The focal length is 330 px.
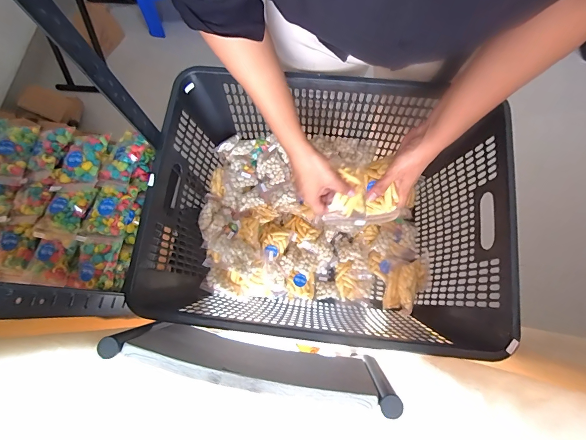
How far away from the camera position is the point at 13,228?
1.677ft

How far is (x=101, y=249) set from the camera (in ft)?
1.633

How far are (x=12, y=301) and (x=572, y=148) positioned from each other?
196.0cm

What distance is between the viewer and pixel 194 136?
607 mm

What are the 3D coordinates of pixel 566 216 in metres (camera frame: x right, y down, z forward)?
(1.241, -0.015, 1.484)

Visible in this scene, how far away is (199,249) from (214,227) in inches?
2.24

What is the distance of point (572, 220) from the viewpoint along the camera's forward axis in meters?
1.461

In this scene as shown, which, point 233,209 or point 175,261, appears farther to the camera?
point 233,209

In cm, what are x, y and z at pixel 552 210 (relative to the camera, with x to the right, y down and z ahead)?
(121.1, -4.5, 153.1)

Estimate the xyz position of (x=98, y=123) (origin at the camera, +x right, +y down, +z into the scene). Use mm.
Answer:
(-760, -378, 1281)

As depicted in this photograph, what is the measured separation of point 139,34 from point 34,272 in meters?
1.338

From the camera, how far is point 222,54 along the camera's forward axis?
0.406 m

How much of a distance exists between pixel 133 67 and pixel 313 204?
1363mm

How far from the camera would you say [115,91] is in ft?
1.362

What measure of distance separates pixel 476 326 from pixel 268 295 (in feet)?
1.279

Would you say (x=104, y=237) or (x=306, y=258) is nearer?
(x=104, y=237)

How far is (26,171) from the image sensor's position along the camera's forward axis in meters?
0.535

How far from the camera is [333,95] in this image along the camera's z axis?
1.892 ft

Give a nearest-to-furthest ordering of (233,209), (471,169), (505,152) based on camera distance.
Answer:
(505,152), (471,169), (233,209)

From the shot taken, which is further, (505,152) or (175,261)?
(175,261)

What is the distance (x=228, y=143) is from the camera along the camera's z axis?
0.668 metres

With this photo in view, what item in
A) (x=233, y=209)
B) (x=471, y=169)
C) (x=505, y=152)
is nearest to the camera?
(x=505, y=152)

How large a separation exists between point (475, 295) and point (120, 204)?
58.2 centimetres
